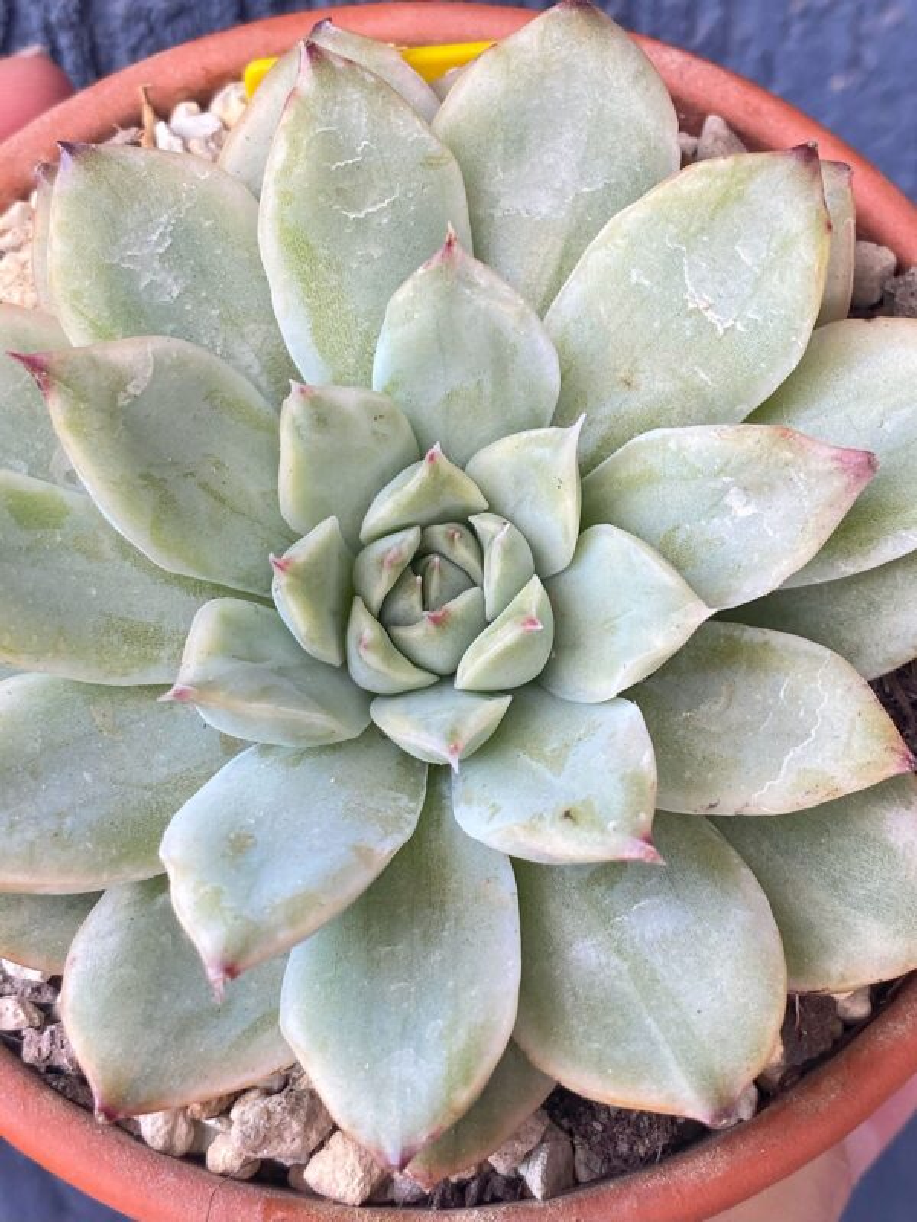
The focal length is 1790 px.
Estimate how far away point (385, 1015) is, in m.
0.236
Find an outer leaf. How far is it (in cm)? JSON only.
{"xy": [410, 990], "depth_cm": 23.8}
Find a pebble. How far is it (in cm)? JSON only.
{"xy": [344, 1172], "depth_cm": 26.8}
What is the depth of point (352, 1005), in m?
0.237
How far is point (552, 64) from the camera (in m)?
0.271
